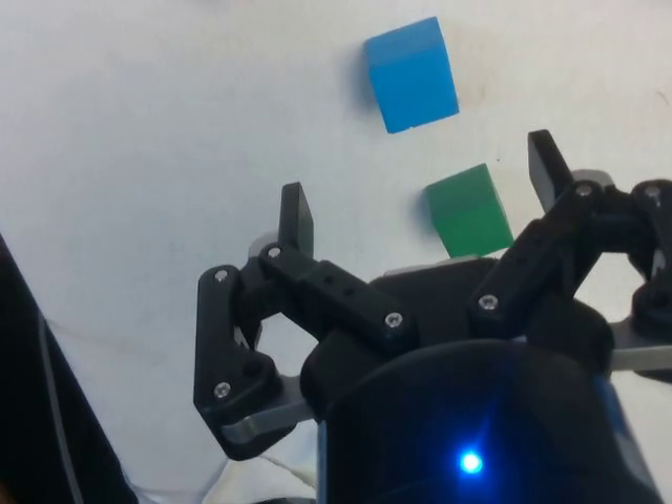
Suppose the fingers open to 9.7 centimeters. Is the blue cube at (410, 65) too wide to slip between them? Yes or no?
no
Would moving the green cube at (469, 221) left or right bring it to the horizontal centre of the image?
left
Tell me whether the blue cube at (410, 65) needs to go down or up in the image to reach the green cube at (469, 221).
down
